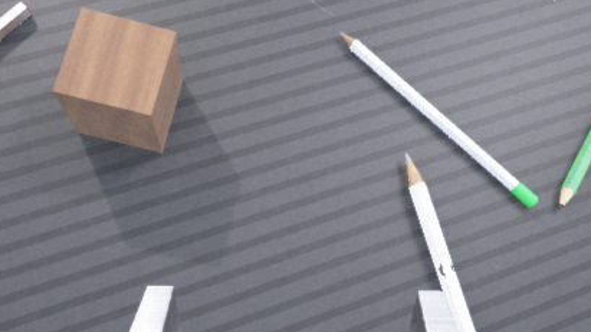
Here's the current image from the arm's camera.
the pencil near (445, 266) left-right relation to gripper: right
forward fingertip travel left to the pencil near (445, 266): 114 millimetres
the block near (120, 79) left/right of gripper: left
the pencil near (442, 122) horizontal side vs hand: right
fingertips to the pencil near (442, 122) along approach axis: 184 millimetres
